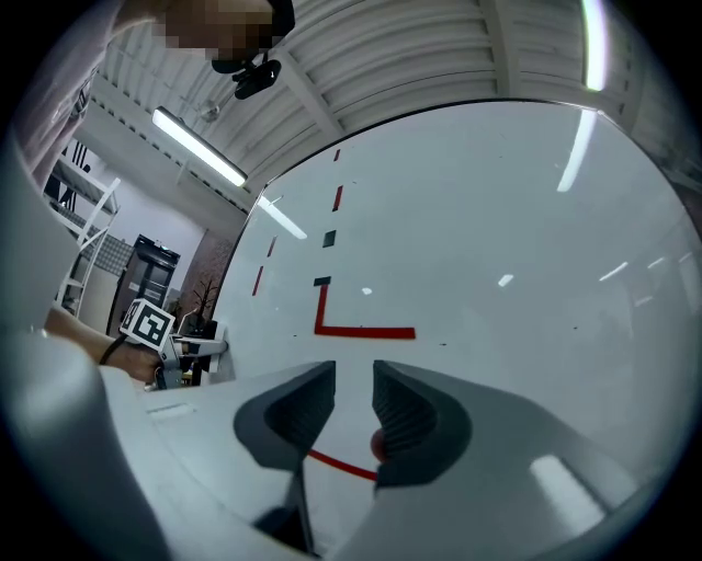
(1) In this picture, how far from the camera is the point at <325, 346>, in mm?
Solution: 178
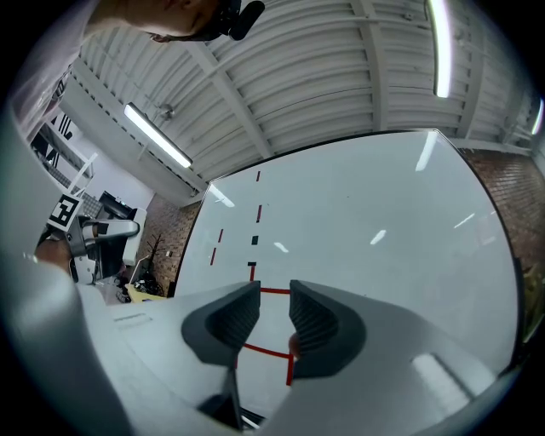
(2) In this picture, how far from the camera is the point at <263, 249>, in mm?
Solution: 345
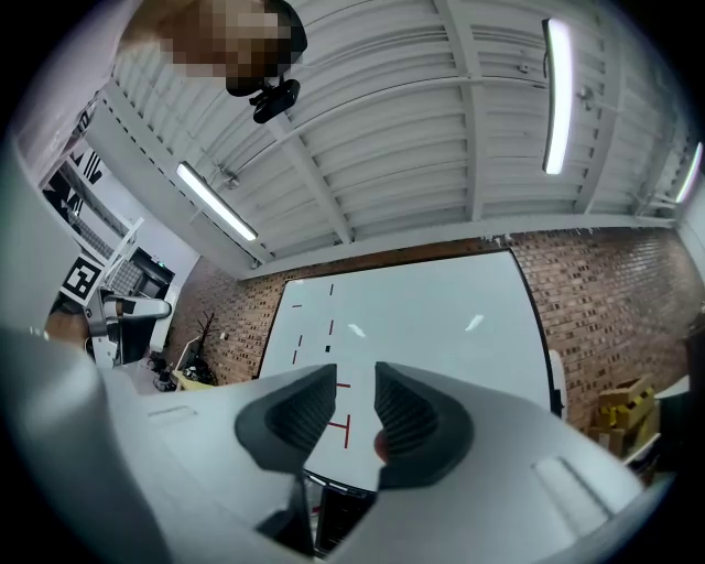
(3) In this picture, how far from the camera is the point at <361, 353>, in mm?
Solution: 589
